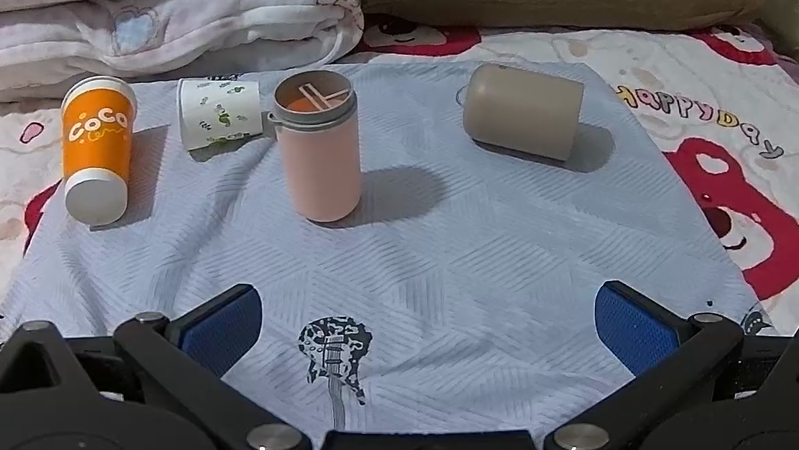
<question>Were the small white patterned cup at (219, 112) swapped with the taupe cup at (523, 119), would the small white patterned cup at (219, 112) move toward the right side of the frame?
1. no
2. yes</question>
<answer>2.</answer>
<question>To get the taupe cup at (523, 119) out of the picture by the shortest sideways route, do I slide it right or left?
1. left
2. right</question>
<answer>2.</answer>
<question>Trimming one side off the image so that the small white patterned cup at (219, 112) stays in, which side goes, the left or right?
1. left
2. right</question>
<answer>2.</answer>
